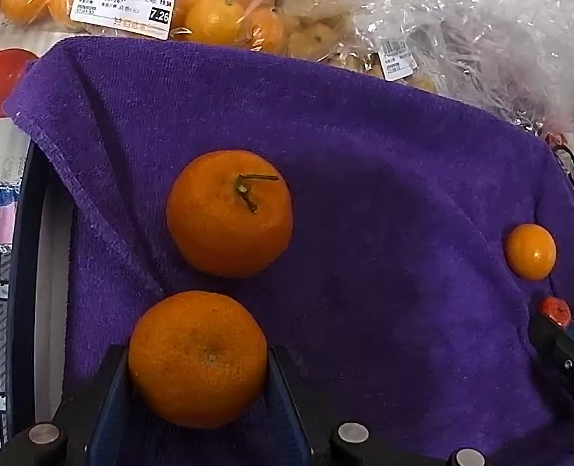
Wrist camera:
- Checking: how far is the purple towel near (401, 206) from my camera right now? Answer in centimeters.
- approx. 20 cm
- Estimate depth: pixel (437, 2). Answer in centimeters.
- approx. 20 cm
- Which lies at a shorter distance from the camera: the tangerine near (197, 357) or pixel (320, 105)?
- the tangerine near (197, 357)
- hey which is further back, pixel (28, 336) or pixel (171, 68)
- pixel (171, 68)
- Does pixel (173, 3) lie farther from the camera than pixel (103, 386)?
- yes
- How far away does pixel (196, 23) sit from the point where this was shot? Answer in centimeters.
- approx. 18 cm
